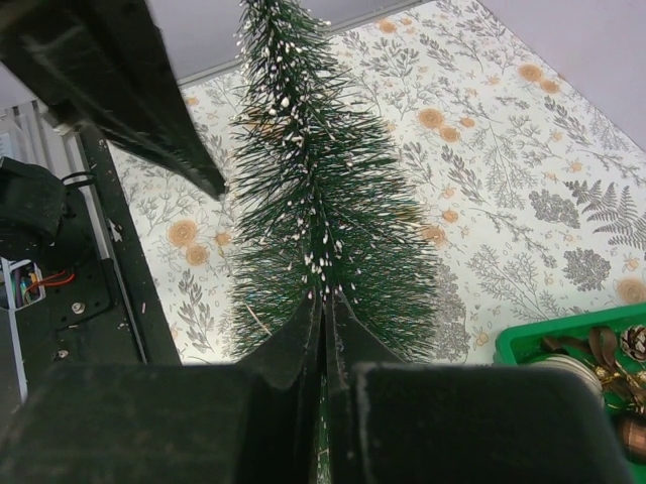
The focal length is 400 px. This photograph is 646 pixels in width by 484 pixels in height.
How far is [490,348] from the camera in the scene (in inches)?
17.87

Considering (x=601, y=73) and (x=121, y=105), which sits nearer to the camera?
(x=121, y=105)

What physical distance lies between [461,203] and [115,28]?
46.5 cm

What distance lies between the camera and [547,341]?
16.19 inches

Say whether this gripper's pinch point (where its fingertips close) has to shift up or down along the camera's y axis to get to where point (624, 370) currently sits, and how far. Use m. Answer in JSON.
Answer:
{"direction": "down", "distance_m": 0.115}

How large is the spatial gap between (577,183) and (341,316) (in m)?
0.577

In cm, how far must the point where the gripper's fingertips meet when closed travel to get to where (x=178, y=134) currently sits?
12.8

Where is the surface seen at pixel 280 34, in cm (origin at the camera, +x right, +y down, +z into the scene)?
(-1.5, -6.6, 12.2)

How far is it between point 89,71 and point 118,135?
0.060m

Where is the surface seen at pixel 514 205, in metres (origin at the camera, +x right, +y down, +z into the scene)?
(0.256, -0.056, 0.539)

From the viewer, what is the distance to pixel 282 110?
0.127 meters

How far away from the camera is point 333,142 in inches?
5.32

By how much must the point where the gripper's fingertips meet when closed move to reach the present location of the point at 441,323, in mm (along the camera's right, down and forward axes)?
(138, 72, 319)

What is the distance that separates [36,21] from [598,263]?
585 millimetres

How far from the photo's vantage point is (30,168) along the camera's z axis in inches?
16.19

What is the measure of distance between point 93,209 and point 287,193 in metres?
0.516

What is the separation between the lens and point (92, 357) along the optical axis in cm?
45.3

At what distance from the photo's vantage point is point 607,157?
0.571 meters

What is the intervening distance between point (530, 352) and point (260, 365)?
43.1 centimetres

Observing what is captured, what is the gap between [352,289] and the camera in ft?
0.452

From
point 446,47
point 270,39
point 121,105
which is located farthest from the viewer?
point 446,47

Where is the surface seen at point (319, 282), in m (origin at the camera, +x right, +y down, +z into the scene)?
(-0.003, 0.013, 0.136)

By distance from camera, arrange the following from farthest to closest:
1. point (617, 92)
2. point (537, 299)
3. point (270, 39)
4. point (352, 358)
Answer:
point (617, 92) > point (537, 299) > point (270, 39) > point (352, 358)

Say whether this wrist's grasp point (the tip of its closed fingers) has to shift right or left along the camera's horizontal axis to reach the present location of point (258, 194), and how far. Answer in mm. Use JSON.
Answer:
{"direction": "left", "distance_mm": 22}

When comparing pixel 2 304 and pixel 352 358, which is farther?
pixel 2 304

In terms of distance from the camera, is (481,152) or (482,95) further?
(482,95)

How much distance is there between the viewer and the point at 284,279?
0.144 meters
